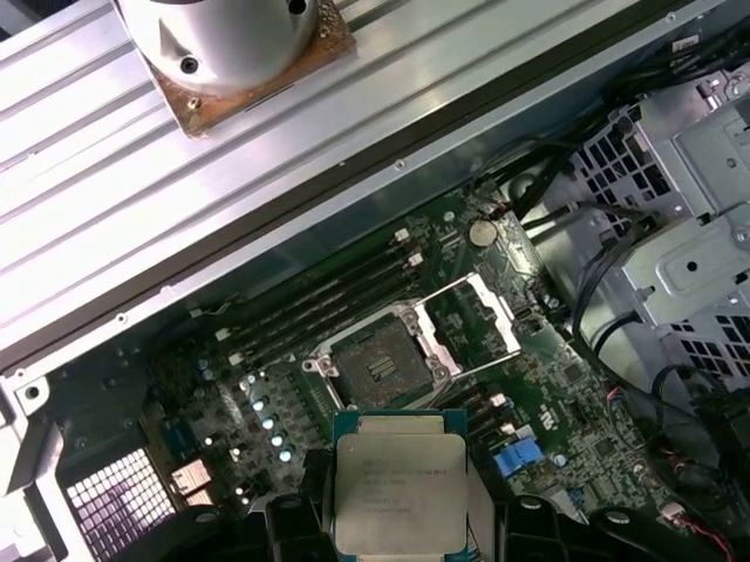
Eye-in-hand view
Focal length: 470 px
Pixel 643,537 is 26.0 centimeters above the work surface.
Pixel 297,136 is 0.0 centimeters above the work surface.
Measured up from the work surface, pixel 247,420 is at 1.7 centimeters.
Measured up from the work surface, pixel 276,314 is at 1.8 centimeters.
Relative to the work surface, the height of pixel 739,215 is 9.7 centimeters.
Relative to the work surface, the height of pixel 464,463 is 20.8 centimeters.
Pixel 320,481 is 22.9 centimeters above the work surface.
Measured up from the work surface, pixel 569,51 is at 16.7 centimeters.
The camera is 36.3 centimeters above the work surface.
